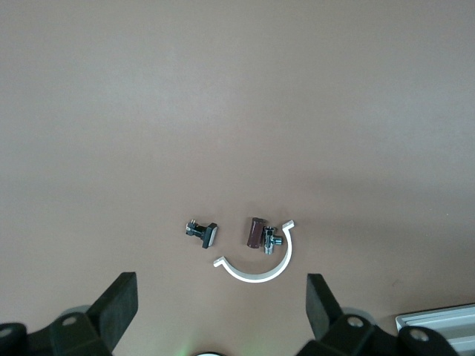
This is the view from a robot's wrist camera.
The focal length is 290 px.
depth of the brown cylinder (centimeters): 60.9
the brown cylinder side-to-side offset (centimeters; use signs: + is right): 4.8
